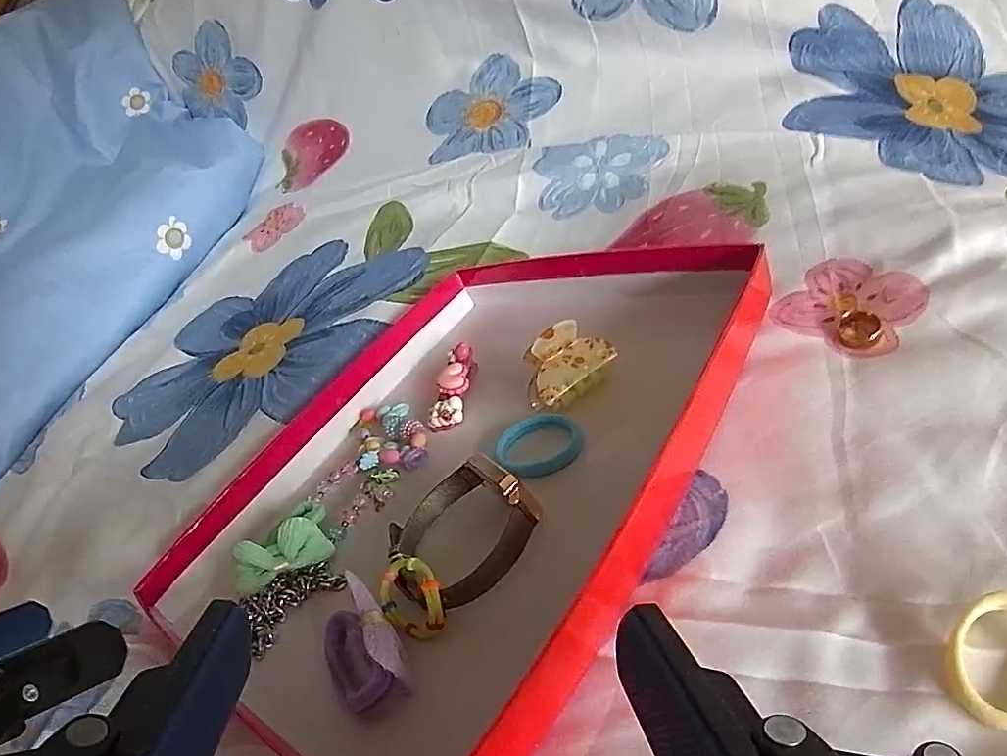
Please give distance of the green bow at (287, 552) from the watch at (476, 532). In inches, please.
Looks like 3.2 inches.
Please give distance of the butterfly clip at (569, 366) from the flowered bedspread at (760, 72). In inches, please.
Looks like 15.6 inches.
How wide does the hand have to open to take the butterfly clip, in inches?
Something like 1.3 inches.
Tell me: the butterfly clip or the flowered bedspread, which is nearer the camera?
That would be the butterfly clip.
